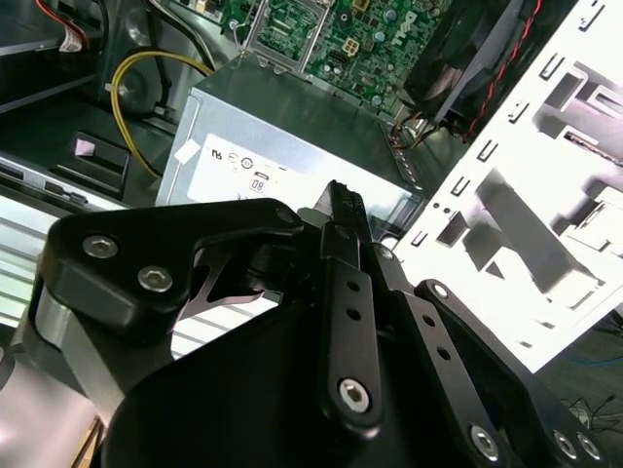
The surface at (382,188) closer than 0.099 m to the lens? no
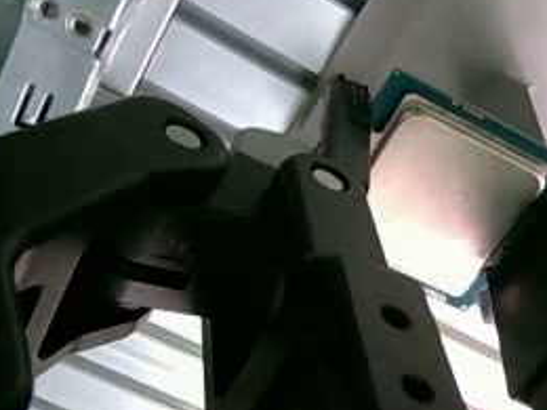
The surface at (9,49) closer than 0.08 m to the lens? no
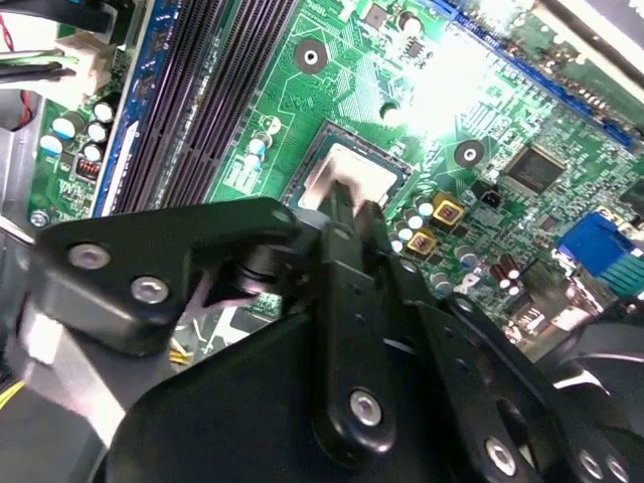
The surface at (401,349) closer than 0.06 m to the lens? no
